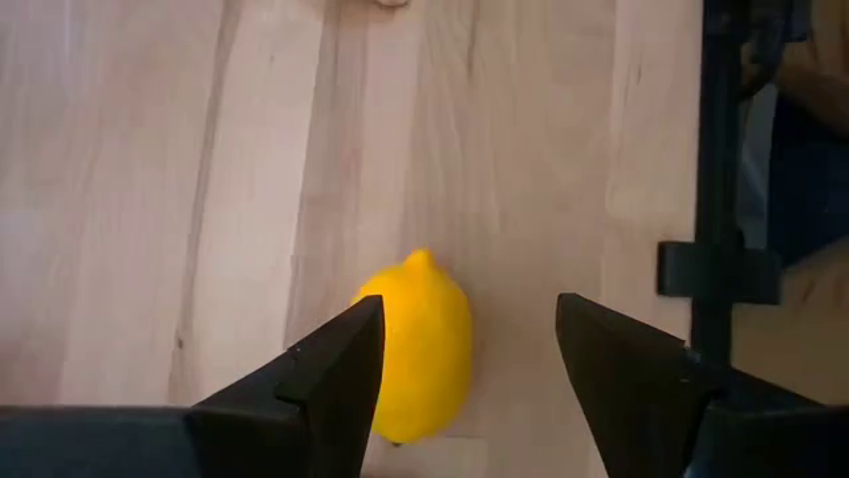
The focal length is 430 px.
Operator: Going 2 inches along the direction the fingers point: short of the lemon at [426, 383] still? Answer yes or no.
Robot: No
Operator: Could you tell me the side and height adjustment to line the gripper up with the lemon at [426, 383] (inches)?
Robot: Left: 0.4 inches / down: 1.6 inches
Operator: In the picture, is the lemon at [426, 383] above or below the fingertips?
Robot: Below
